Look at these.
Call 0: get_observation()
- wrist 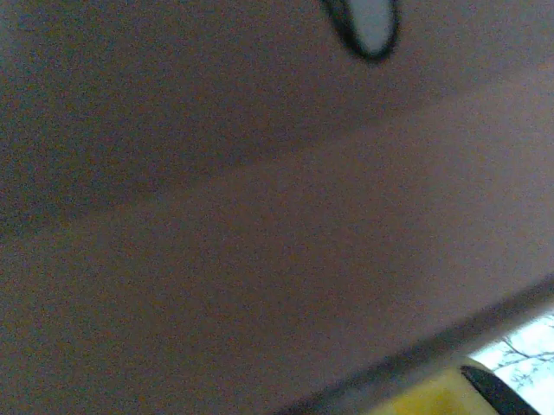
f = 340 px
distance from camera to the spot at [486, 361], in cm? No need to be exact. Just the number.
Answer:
13
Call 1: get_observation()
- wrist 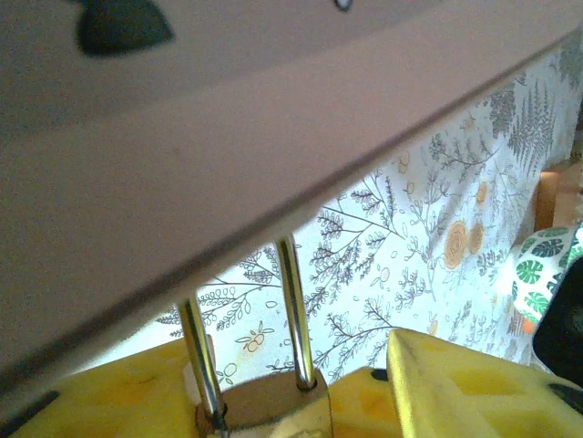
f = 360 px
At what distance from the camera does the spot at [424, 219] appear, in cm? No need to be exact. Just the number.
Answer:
23
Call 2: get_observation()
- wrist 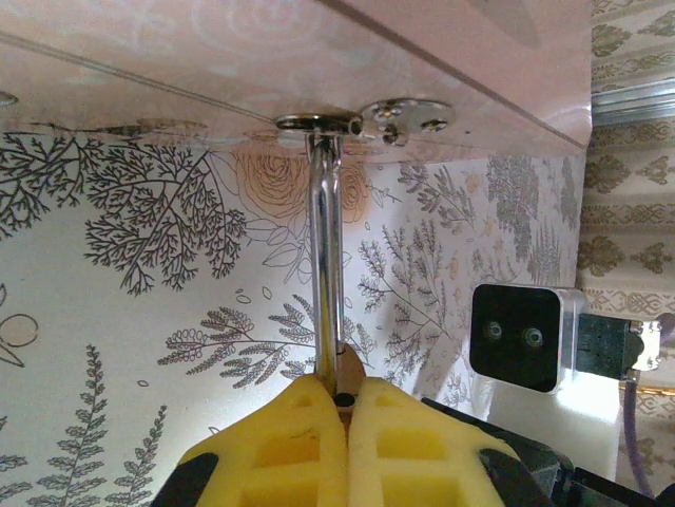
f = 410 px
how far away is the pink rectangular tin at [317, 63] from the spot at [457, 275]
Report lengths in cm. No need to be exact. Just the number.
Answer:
24
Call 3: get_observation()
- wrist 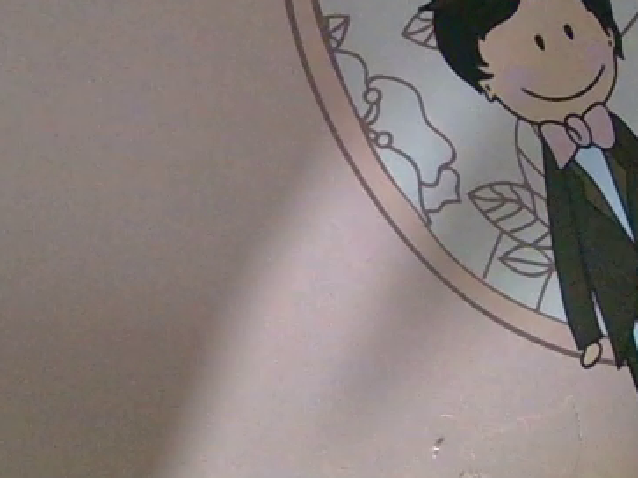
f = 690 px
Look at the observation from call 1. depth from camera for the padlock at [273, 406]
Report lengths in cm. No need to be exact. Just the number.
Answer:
7
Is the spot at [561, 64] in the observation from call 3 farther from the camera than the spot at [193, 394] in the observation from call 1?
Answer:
yes
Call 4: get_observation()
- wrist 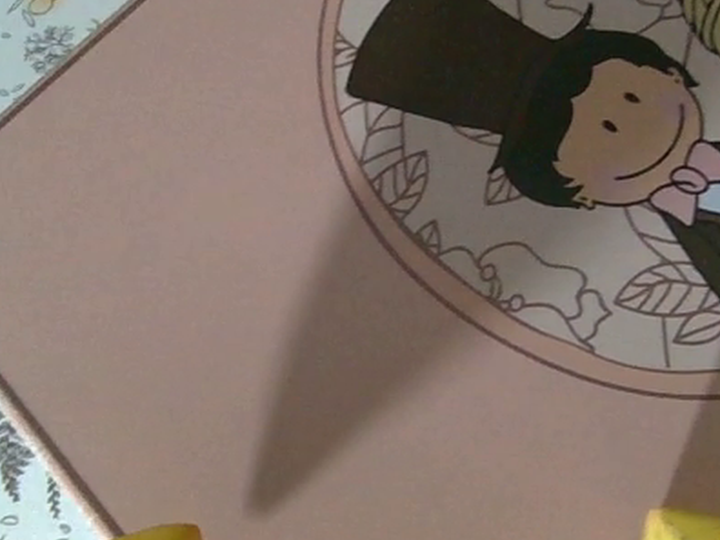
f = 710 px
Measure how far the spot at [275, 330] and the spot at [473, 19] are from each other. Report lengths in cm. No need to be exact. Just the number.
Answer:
6
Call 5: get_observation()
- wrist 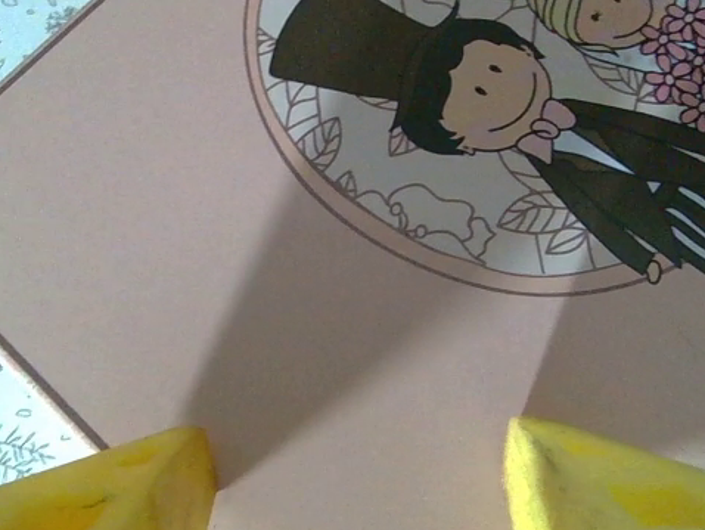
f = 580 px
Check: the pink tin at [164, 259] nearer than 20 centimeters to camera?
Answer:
yes
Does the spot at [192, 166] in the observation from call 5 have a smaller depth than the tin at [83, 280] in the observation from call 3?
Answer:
no
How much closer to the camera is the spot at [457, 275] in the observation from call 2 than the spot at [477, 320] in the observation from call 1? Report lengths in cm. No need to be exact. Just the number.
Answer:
6
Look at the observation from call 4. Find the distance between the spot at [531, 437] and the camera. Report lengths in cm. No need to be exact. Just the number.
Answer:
10
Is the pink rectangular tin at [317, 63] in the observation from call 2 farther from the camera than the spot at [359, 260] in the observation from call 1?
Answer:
no
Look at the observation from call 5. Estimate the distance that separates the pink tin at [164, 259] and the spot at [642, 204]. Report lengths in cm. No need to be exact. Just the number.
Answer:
9
